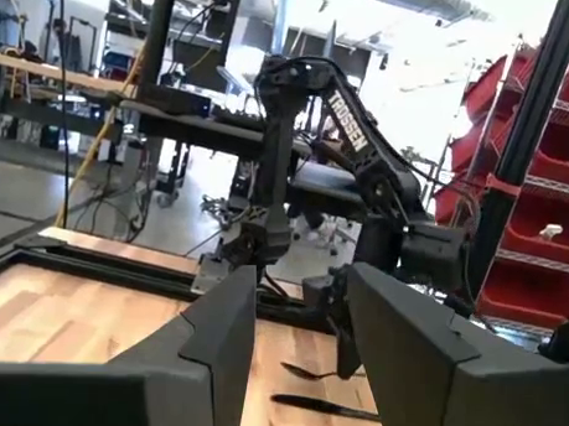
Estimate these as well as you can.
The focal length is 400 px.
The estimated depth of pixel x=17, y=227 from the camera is 98.1 inches.
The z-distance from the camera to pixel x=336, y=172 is 41.2 inches.
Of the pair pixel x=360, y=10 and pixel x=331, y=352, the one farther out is pixel x=360, y=10.
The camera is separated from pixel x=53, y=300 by 21.9 inches.
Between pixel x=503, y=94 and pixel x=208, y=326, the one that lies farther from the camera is pixel x=503, y=94.
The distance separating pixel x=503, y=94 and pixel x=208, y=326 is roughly 97.8 inches.
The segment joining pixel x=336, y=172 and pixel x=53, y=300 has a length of 28.0 inches.
